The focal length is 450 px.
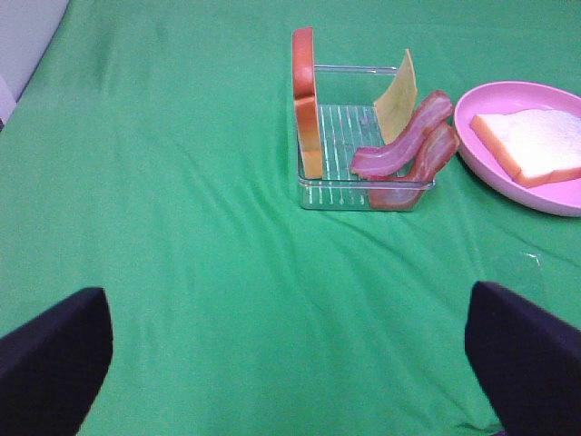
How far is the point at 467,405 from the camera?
1.138ft

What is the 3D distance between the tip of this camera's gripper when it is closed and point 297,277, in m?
0.292

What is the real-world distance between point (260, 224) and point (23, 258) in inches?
8.52

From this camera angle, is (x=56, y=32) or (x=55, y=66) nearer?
(x=55, y=66)

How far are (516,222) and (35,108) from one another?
0.556 meters

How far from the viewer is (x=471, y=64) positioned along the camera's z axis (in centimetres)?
65.0

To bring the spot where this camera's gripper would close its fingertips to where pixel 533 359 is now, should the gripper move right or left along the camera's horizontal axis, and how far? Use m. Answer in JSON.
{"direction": "right", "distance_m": 0.051}

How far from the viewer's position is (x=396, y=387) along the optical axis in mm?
352

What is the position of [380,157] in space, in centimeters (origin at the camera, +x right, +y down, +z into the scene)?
(10.2, -4.5, 49.8)

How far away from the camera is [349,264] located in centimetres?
42.2

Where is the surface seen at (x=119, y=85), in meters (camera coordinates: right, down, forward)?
(-0.216, -0.143, 0.574)

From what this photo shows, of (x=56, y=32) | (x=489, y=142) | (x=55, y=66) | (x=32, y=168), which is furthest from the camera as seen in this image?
(x=56, y=32)

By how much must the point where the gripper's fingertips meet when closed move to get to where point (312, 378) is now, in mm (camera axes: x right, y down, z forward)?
(19, 110, 233)

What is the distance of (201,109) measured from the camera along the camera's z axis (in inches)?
21.84

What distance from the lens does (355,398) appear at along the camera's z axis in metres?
0.346

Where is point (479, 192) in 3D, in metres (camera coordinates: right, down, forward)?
(0.208, -0.006, 0.491)

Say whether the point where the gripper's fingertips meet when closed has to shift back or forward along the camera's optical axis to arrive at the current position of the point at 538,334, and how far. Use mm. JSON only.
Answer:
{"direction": "back", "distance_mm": 29}

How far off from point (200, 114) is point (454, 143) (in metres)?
0.298

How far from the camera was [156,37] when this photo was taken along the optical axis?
65.2 cm

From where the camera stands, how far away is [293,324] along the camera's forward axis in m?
0.381

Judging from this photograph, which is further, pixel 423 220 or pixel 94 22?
pixel 94 22

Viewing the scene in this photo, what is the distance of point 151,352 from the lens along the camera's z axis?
35.9cm

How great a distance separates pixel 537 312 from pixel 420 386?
287mm

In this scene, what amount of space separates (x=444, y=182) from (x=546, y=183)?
0.353ft

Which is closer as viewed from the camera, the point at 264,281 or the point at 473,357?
the point at 473,357

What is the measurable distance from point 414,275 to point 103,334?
0.347 metres

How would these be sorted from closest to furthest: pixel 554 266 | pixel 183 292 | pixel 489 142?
pixel 183 292, pixel 554 266, pixel 489 142
